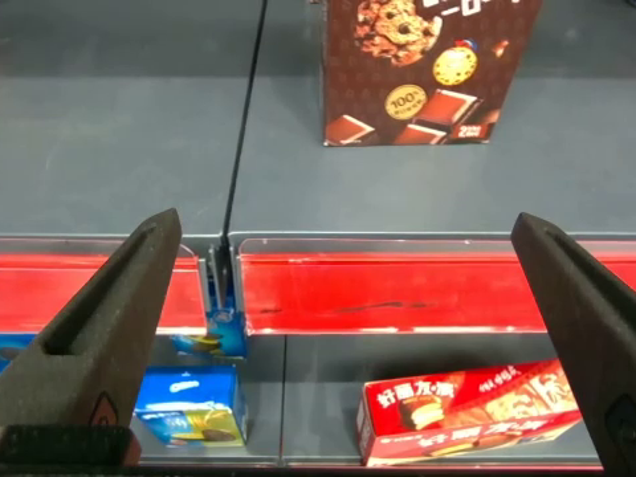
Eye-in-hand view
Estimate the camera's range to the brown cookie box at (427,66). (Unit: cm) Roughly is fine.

roughly 20 centimeters

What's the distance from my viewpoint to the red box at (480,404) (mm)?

roughly 446 millimeters

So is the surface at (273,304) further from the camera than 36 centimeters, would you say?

no

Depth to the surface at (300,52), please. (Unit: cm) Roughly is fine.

roughly 30 centimeters

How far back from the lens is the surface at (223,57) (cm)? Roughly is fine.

roughly 29 centimeters

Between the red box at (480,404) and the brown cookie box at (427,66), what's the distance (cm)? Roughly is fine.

roughly 37 centimeters

